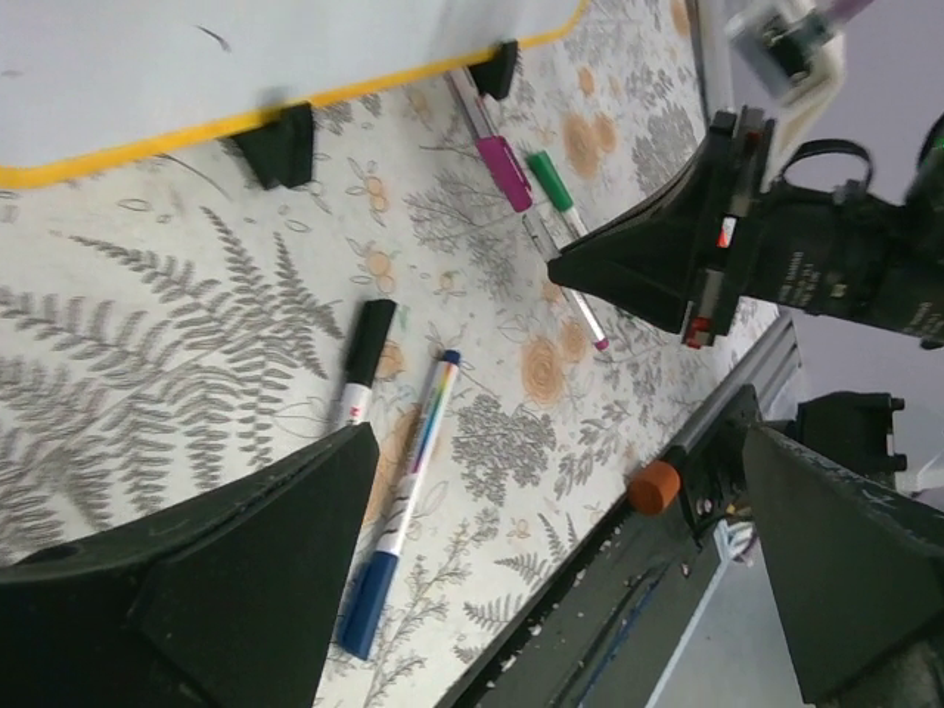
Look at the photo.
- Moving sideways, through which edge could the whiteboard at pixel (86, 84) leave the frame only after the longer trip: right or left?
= right
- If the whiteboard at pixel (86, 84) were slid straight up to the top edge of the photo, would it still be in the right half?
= no
